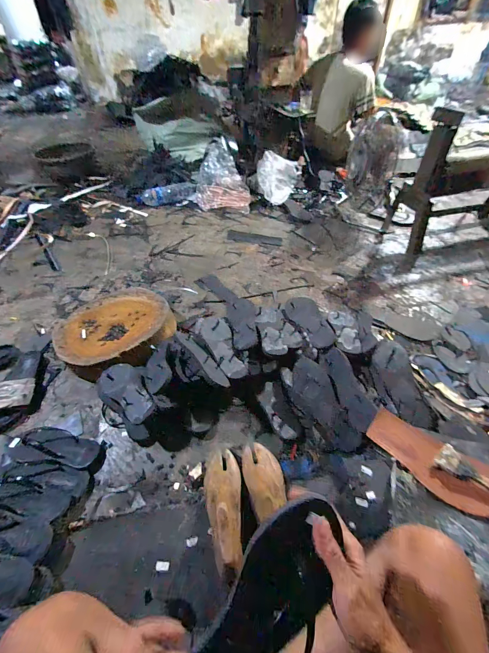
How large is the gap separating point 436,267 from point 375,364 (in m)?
0.713

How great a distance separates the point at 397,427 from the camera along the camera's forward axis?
626mm

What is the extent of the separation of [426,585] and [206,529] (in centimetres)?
39.4

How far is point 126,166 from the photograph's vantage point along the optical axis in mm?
1863

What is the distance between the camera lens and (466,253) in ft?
4.279

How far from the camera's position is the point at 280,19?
149.1 centimetres

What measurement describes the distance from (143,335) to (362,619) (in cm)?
77.5

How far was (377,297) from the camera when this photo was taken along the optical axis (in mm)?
1113

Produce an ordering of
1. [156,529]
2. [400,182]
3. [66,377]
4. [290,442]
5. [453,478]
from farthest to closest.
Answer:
1. [400,182]
2. [66,377]
3. [290,442]
4. [156,529]
5. [453,478]

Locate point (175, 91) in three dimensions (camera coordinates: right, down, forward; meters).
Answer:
(-0.388, -1.317, 1.619)

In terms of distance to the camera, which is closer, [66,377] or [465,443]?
[465,443]

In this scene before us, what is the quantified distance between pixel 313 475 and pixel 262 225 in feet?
3.900

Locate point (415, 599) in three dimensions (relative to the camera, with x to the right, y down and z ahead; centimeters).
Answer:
(22.3, 35.5, 37.5)

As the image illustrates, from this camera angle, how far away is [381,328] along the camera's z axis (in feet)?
3.187

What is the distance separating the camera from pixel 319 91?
186.2 cm

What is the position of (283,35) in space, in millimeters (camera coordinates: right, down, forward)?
(210, -1545, 1531)

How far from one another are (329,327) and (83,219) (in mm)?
1421

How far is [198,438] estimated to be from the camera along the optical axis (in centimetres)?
74.1

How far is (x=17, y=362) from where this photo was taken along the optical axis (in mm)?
934

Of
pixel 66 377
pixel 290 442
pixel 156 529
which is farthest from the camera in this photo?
pixel 66 377

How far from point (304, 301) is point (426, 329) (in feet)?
1.403

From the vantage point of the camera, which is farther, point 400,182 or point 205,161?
point 205,161

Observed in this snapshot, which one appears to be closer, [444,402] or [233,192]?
[444,402]
